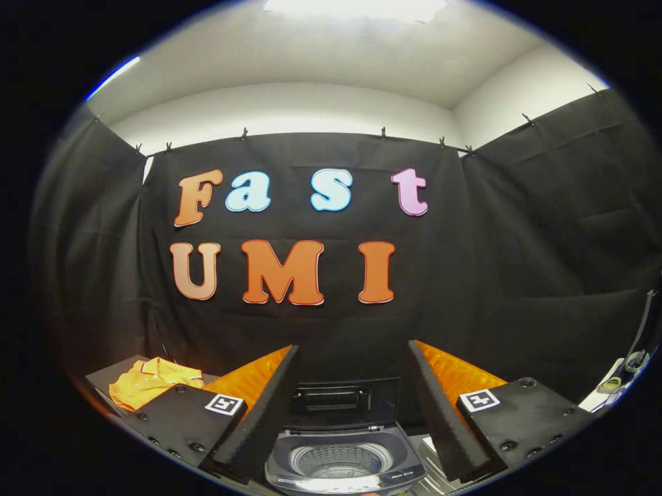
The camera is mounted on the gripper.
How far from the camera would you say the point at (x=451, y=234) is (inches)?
39.7 in
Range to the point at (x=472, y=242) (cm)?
100.2 cm
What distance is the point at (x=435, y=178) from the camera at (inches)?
42.0 in
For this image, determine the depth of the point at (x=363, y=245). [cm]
97.7 cm
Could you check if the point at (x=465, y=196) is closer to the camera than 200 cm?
yes
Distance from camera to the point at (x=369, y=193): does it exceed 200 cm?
no
